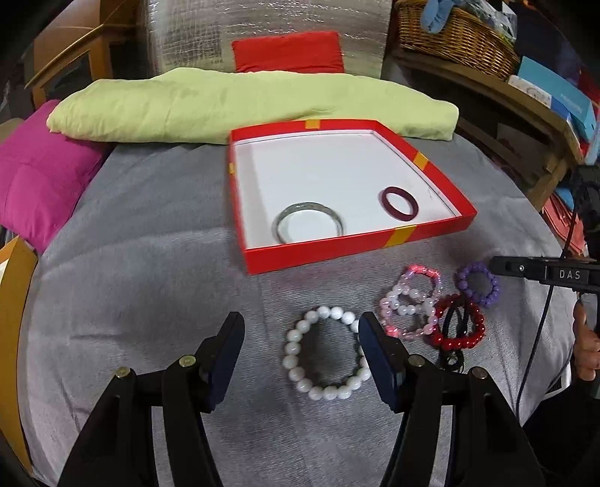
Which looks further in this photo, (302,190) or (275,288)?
(302,190)

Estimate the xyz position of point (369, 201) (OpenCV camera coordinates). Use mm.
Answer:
(77, -62, 243)

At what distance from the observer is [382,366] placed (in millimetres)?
80

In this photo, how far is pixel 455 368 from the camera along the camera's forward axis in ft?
0.431

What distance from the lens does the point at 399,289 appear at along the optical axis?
16.7 centimetres

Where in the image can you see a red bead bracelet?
[456,326]

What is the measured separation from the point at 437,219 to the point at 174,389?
0.935 feet

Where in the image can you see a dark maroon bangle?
[399, 203]

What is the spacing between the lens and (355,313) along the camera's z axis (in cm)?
16.7

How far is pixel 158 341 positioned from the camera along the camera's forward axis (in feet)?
0.474

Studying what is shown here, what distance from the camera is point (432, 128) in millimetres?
389

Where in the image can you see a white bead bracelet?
(326, 356)

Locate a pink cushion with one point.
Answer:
[37,180]

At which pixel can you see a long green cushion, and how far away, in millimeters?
[243,108], 310 millimeters

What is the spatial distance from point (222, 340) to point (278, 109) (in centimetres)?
37.1

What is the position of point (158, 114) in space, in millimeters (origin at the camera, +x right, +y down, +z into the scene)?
(-225, -227, 262)

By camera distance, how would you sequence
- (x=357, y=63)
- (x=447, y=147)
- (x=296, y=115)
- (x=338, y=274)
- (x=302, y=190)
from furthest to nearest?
(x=357, y=63) → (x=447, y=147) → (x=296, y=115) → (x=302, y=190) → (x=338, y=274)

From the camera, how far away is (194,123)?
0.292 m

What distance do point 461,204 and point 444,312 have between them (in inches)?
6.05

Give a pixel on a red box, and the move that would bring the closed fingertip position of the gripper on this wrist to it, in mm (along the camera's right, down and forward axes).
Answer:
(336, 247), offset (30, -42, 54)

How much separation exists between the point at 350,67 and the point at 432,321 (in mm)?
1013

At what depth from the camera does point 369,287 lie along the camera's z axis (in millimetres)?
182

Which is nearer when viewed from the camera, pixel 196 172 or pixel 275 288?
pixel 275 288
